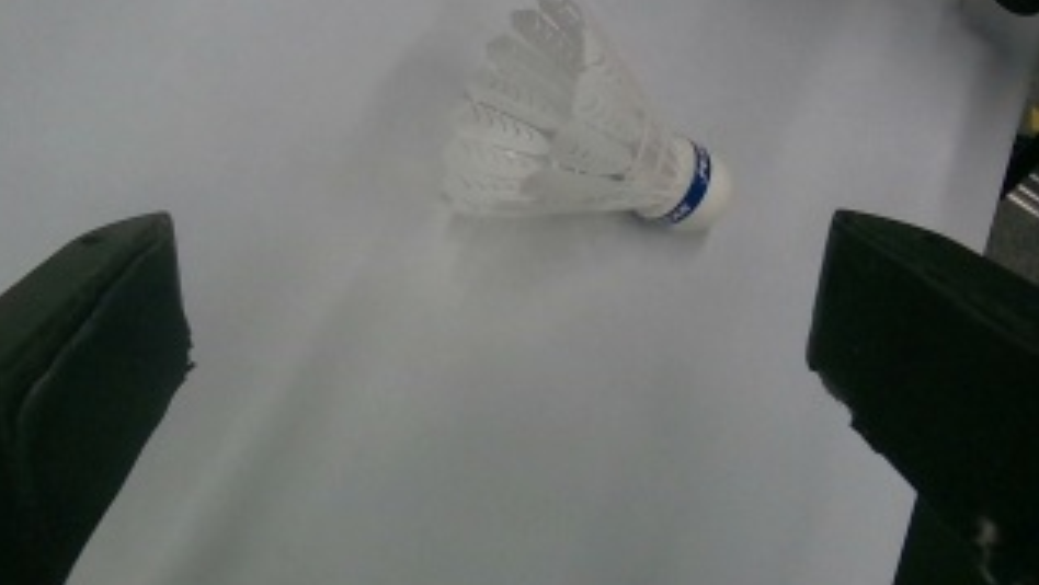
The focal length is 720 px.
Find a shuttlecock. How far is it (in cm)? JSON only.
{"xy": [583, 129], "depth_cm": 16.7}
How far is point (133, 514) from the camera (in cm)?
16.1
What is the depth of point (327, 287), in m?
0.191
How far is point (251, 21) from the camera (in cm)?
21.5
